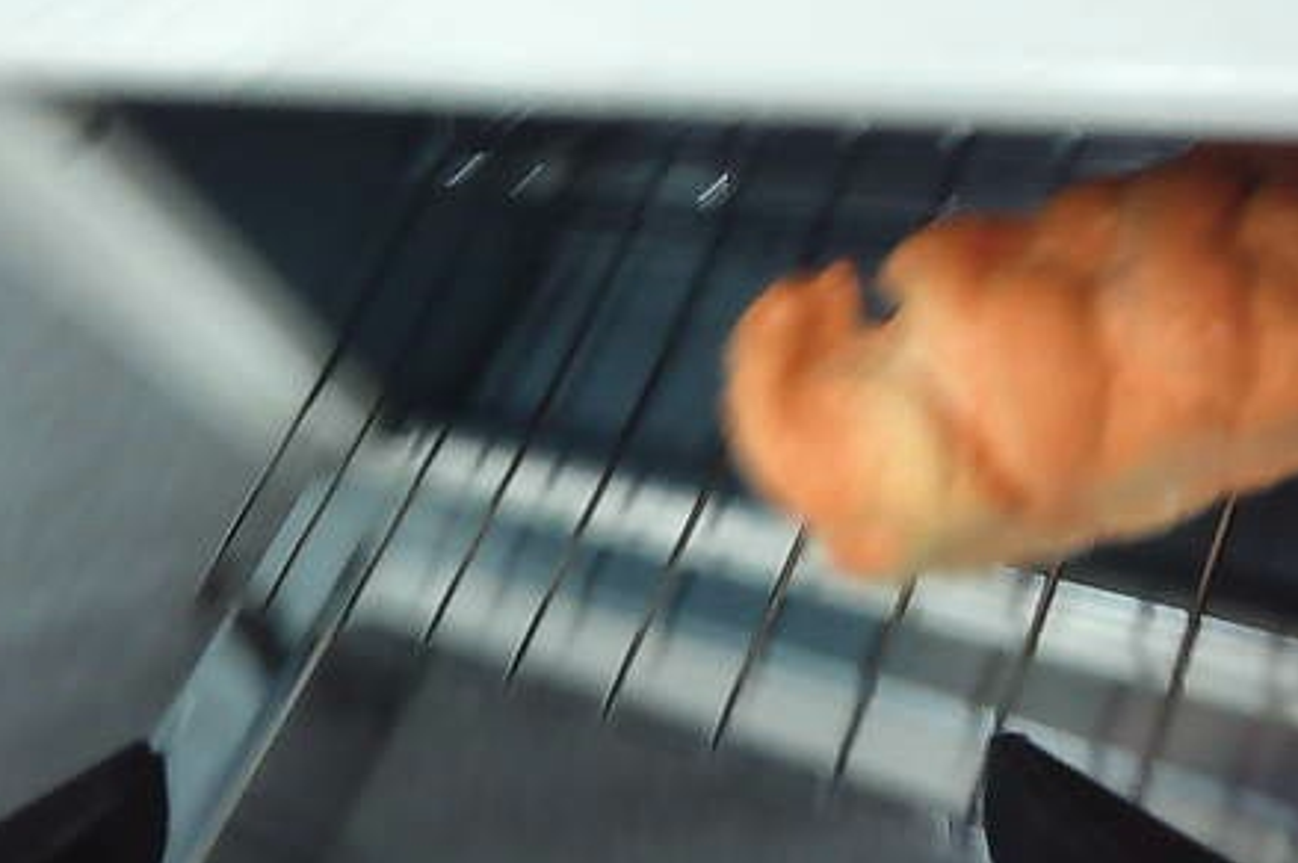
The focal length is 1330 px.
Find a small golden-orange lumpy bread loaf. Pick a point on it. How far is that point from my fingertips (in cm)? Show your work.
Where the fingertips would meet: pixel (584, 783), depth: about 12.3 cm
Small golden-orange lumpy bread loaf: pixel (1136, 350), depth: about 19.7 cm
Forward = object depth - fingertip depth = 19.7 - 12.3 = 7.4 cm
Right of the fingertips: about 8.2 cm
Down from the fingertips: about -4.6 cm
Distance = sqrt(forward^2 + right^2 + down^2) = sqrt(7.4^2 + 8.2^2 + (-4.6)^2) = 12.0 cm
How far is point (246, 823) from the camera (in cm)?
36.4
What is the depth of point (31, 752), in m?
0.409
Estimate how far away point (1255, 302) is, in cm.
19.3
